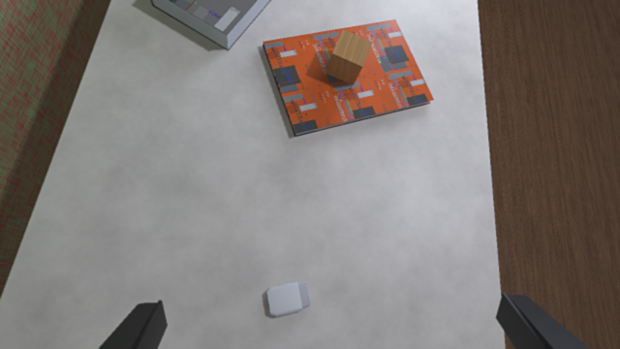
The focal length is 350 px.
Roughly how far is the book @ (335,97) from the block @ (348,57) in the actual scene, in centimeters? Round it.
6 centimetres
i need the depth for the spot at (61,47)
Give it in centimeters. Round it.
67 centimetres
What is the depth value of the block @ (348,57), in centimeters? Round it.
46 centimetres
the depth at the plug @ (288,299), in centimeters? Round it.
39 centimetres
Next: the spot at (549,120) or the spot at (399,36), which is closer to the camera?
the spot at (399,36)
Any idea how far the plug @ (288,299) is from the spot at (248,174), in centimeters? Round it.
16 centimetres
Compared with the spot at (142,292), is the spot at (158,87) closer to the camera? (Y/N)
N
